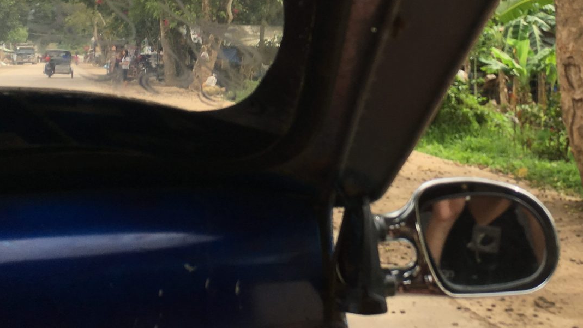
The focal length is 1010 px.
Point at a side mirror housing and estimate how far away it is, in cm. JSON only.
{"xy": [470, 238], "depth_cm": 122.1}
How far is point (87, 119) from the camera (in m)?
1.113
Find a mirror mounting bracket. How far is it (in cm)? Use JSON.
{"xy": [359, 262], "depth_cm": 110.9}
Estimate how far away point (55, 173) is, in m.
1.115
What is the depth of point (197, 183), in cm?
114.8
